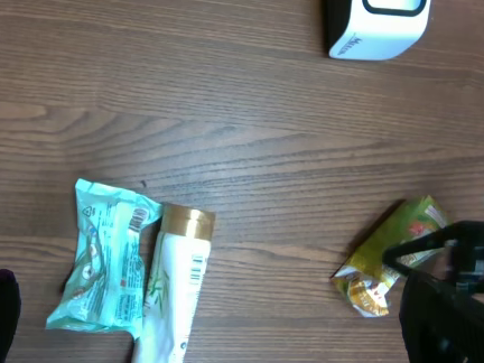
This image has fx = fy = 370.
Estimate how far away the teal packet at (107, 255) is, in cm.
31.3
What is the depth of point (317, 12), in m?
0.412
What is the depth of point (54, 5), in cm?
35.5
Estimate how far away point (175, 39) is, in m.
0.376
